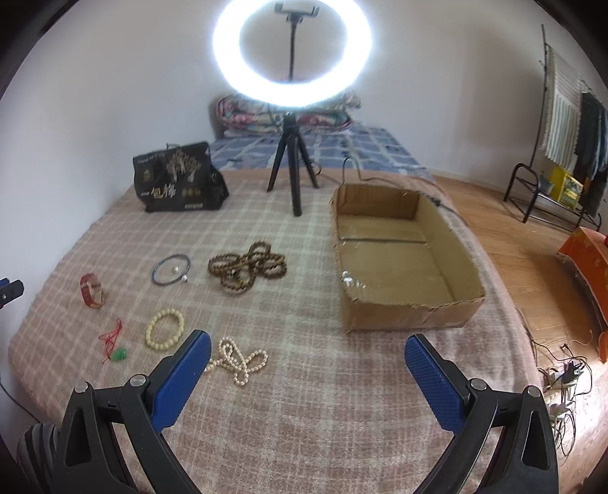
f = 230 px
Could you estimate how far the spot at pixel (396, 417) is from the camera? ~17.9 cm
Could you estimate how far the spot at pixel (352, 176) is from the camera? ~58.9 cm
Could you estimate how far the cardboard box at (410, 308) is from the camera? ~20.3 cm
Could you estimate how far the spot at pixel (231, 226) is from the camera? ~41.8 cm
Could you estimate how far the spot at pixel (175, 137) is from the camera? ~79.4 cm
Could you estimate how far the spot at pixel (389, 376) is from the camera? ~21.1 cm
